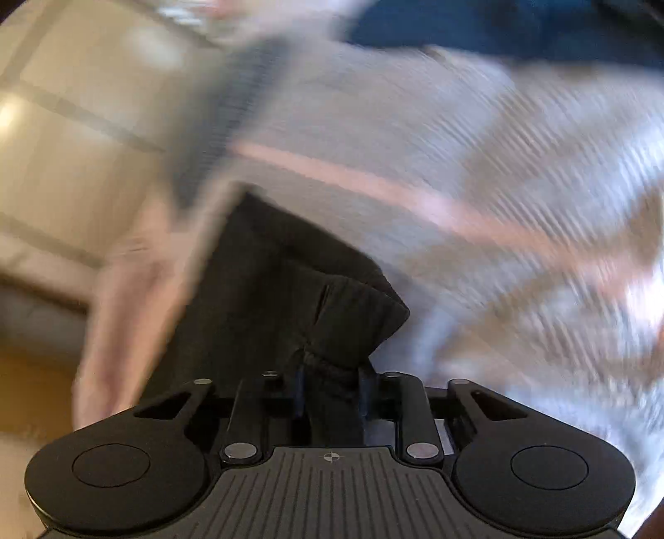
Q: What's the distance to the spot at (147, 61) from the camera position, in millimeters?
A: The spot at (147, 61) sits about 1177 millimeters away.
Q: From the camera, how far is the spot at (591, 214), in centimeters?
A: Looks like 10.0 centimeters.
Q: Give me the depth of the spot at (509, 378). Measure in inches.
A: I'd say 4.3 inches.
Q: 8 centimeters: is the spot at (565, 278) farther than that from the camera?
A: yep
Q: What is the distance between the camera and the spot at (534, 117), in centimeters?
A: 12.9 centimeters or so.
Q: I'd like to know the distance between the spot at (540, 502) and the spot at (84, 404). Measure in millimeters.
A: Straight line: 1037 millimeters.
